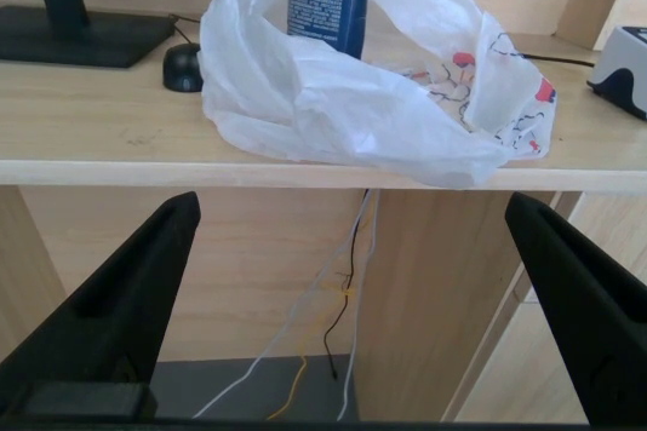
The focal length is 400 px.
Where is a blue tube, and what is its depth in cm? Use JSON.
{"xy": [328, 17], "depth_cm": 28.1}
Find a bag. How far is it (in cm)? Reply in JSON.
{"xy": [436, 110], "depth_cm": 18.9}
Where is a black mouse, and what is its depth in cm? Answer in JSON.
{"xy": [183, 80], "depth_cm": 37.4}
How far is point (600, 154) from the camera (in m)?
0.321
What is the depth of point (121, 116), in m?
0.325
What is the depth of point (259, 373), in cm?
113.8
